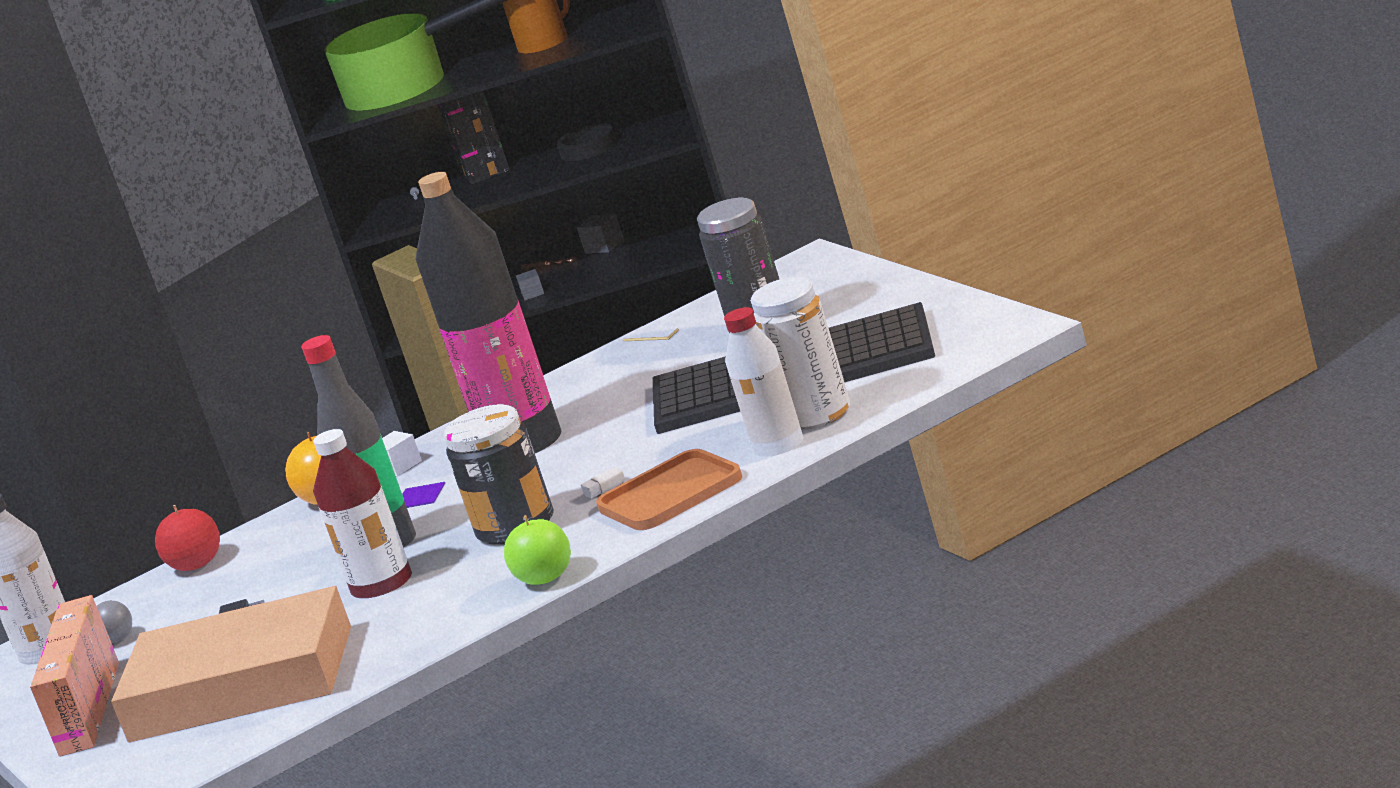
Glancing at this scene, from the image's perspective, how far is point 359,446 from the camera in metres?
3.35

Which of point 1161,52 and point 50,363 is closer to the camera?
point 1161,52

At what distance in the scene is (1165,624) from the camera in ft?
13.89

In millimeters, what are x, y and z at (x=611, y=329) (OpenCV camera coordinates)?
(-149, -109, 5619)

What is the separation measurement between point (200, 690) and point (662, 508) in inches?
19.30

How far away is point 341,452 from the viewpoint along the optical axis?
3273mm

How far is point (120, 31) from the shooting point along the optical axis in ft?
21.39

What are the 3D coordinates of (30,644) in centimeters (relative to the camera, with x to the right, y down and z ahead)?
(-68.1, 25.5, 338.8)

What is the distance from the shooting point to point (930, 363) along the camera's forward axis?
11.291ft

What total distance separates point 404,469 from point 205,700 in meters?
0.51

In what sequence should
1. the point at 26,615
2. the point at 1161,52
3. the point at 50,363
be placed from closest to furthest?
1. the point at 26,615
2. the point at 1161,52
3. the point at 50,363

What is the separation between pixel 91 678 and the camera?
3232 millimetres

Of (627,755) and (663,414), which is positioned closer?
(663,414)

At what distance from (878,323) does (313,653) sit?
2.492 ft

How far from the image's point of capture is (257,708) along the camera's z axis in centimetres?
314.5

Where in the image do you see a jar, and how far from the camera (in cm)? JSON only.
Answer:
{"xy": [496, 472], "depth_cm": 329.7}

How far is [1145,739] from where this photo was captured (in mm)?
3992

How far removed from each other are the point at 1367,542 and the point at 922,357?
1063mm
